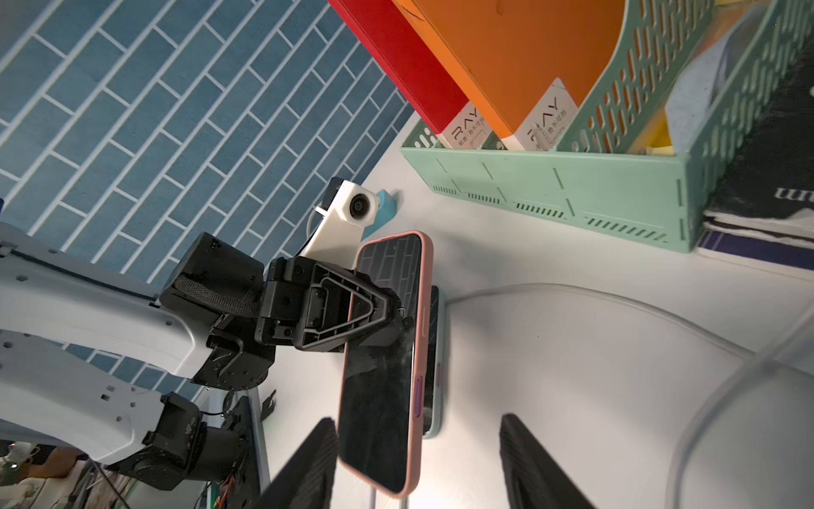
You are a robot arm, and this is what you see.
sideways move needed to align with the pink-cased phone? right: 1.0 centimeters
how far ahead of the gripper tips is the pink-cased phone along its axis around 9.7 centimeters
